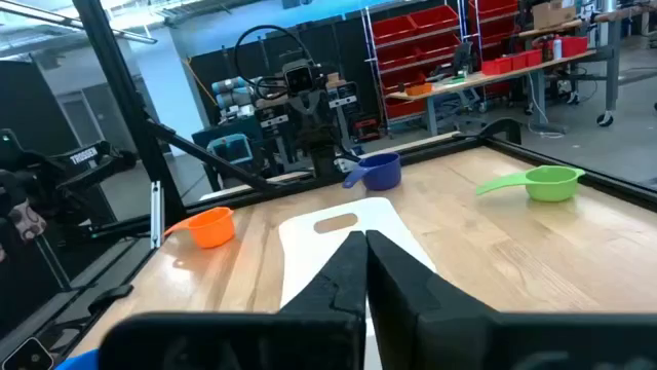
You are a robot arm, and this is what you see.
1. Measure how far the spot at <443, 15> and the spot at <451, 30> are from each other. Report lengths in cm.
Between the spot at <443, 15> and the spot at <451, 30>, the distance is 20 cm.
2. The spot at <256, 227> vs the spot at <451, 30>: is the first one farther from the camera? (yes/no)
no
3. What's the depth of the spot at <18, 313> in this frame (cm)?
Looking through the camera, the spot at <18, 313> is about 235 cm away.
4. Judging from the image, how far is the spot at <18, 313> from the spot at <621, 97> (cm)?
Between the spot at <18, 313> and the spot at <621, 97>, the distance is 605 cm.
